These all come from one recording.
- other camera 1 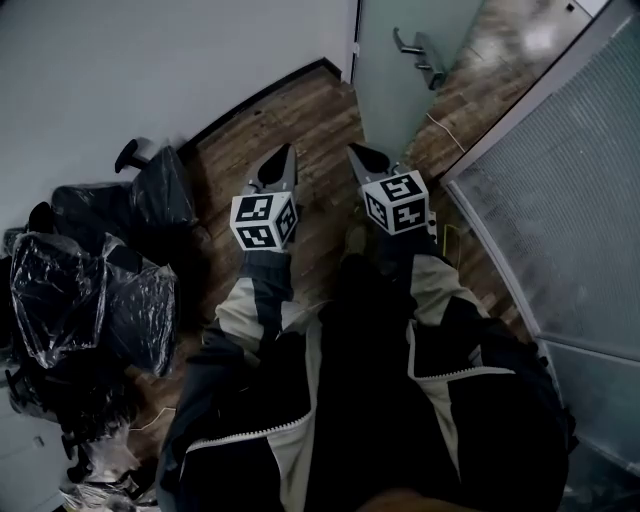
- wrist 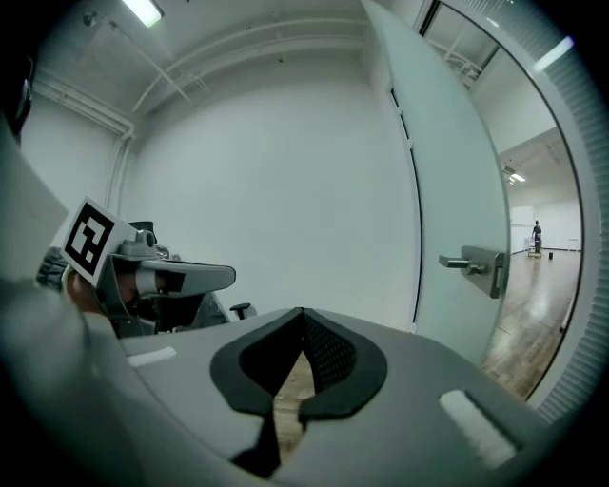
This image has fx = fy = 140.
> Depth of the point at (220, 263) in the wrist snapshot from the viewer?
1115 millimetres
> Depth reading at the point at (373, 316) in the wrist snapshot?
1001 millimetres
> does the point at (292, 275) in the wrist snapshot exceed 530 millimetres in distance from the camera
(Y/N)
Y
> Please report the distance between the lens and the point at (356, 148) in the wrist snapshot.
964 millimetres
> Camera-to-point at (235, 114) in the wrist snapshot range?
1071 millimetres
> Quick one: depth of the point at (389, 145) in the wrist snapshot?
918 millimetres
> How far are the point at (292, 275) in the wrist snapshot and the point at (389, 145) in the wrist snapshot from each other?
1282 millimetres
